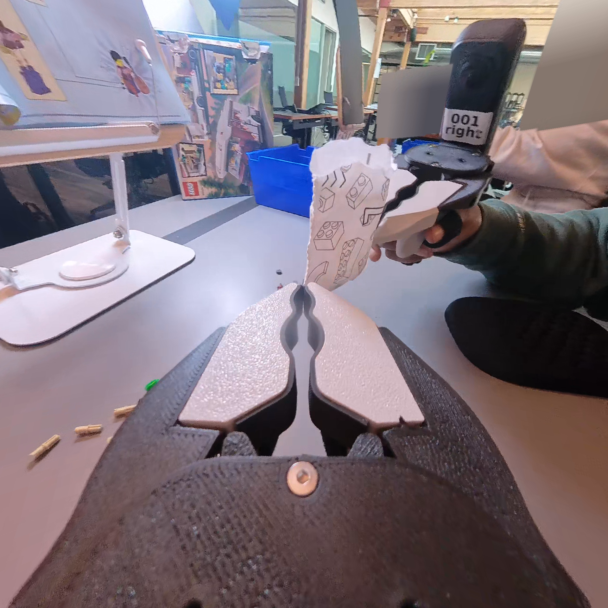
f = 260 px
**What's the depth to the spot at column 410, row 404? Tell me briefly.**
It's about 6.8 centimetres away.

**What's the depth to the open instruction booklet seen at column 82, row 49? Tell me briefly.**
It's about 23.9 centimetres away.

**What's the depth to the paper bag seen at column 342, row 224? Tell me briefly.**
It's about 13.2 centimetres away.

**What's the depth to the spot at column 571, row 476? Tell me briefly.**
It's about 19.1 centimetres away.

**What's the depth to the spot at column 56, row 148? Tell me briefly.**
It's about 22.5 centimetres away.

